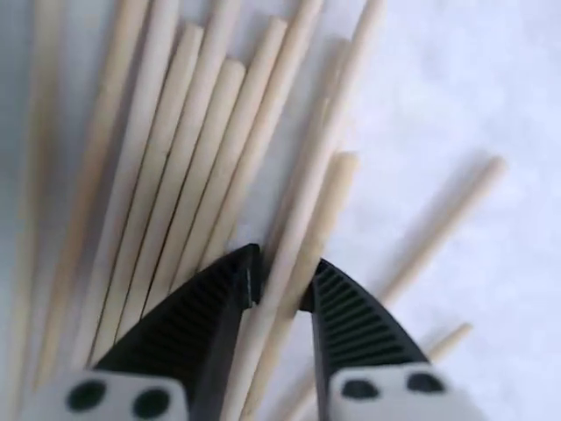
Between point column 116, row 358 and point column 99, row 210, the one that comes first in depth is point column 116, row 358.
Taking depth into account, point column 76, row 353 and point column 116, row 358 are 3 inches apart.
Measured in 3D, the distance from point column 146, row 149 to point column 455, row 254 is 4 inches.
